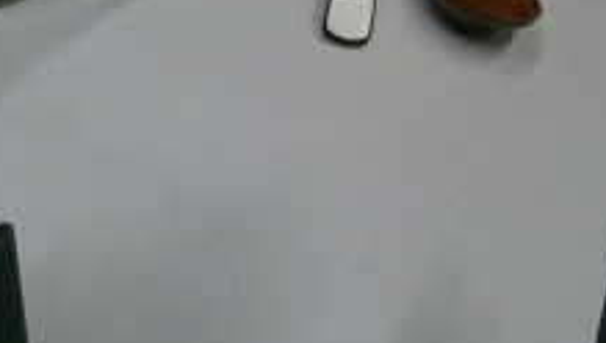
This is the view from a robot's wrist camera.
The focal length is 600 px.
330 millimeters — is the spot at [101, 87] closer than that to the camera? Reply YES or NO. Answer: YES
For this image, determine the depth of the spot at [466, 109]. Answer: Maybe 20.8 centimeters.
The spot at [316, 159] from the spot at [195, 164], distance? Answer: That's roughly 3.6 centimeters.
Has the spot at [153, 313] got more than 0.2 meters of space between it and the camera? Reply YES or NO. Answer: NO
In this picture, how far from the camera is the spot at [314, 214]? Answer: Roughly 16.6 centimeters from the viewpoint.
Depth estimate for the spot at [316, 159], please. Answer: Maybe 18.1 centimeters.
